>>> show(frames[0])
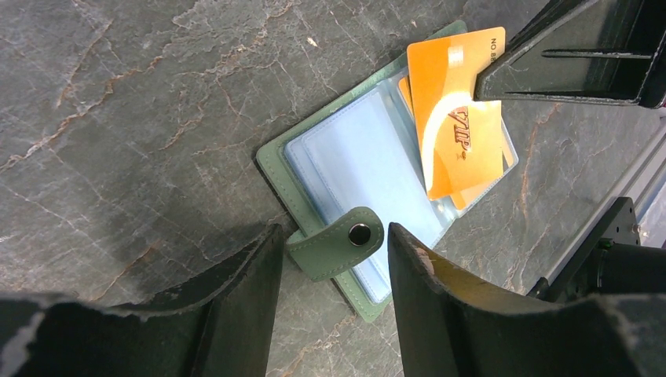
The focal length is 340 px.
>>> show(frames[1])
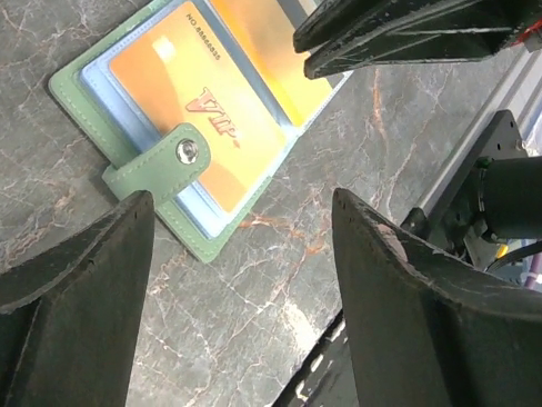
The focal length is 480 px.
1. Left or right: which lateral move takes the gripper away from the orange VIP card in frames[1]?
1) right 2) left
1) right
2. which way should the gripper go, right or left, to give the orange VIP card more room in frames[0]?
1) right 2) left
2) left
